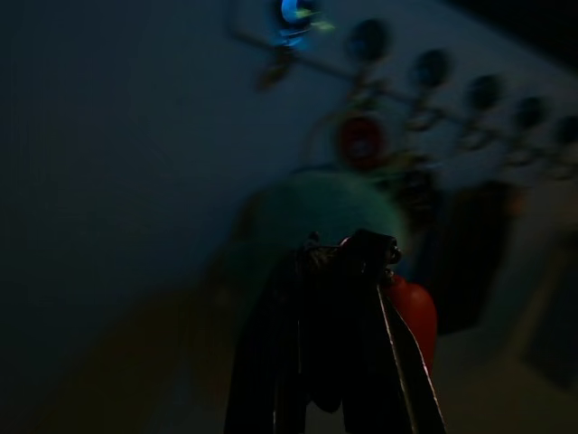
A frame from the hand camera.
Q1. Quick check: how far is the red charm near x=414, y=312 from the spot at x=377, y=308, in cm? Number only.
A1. 4.1

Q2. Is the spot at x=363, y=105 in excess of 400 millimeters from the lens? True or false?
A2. False.

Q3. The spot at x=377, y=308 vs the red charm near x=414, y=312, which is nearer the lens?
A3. spot at x=377, y=308

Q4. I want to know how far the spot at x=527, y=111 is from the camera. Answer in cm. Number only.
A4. 25.3

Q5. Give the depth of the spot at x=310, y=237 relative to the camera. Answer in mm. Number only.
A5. 118

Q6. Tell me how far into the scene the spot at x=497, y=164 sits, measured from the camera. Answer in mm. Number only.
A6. 258

